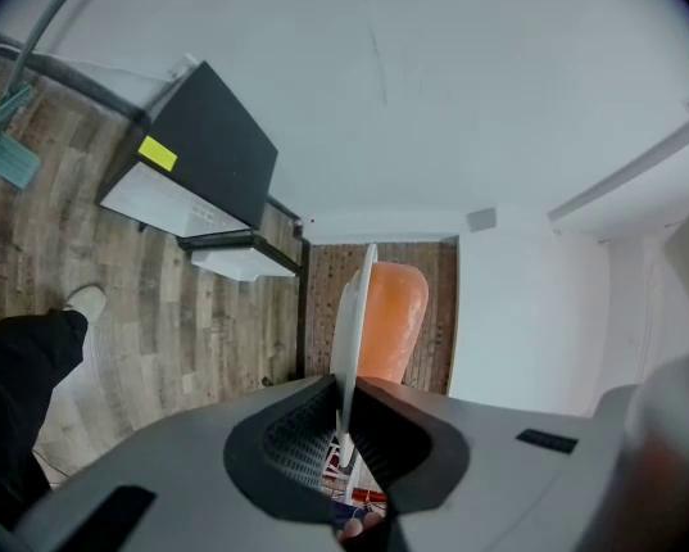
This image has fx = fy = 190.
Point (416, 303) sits 11.5cm from the camera.
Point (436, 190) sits 105.8cm from the camera.
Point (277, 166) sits 88.0cm from the camera.
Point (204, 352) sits 83.3cm from the camera.
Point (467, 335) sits 131.5cm from the camera.
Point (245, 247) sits 60.6cm from the camera.
